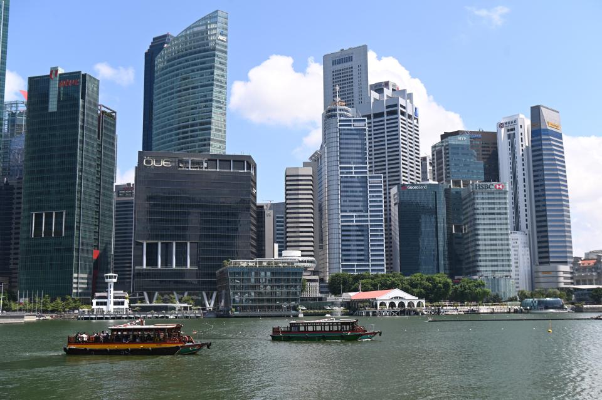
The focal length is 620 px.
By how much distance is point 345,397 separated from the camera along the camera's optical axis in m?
64.3

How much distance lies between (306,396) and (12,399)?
100 ft

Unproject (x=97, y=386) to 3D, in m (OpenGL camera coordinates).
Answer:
(-23.54, -21.61, -71.25)

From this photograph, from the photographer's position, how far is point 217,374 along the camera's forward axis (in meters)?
79.9

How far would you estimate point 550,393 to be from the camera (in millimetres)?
66562

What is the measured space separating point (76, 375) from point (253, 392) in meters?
26.6

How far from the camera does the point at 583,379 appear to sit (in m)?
75.4

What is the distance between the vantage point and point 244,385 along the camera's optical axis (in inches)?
2832

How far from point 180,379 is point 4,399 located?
65.0 ft

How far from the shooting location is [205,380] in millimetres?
74750

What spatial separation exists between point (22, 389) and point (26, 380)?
6288mm

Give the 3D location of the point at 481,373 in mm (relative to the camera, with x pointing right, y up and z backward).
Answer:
(23440, -22506, -79812)

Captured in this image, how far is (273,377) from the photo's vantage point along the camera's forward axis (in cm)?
7725

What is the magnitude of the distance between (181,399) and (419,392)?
25.4m

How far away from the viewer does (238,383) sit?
73125 millimetres

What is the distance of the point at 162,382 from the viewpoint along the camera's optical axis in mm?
73750

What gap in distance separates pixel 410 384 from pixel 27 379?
46.7 m

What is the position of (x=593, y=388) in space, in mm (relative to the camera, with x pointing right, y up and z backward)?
(32976, -21277, -69438)

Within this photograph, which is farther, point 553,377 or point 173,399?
point 553,377

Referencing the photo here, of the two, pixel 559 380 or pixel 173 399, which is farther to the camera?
pixel 559 380
